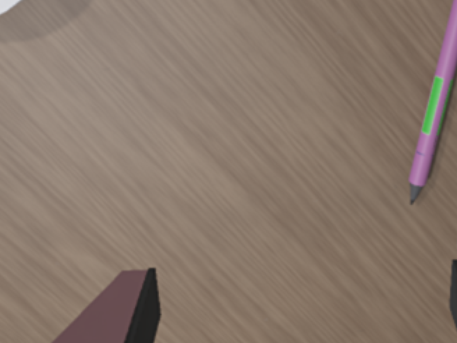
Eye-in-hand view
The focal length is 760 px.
The jaws are nearer to one of the pen at (x=452, y=45) and the point at (x=272, y=280), namely the pen at (x=452, y=45).
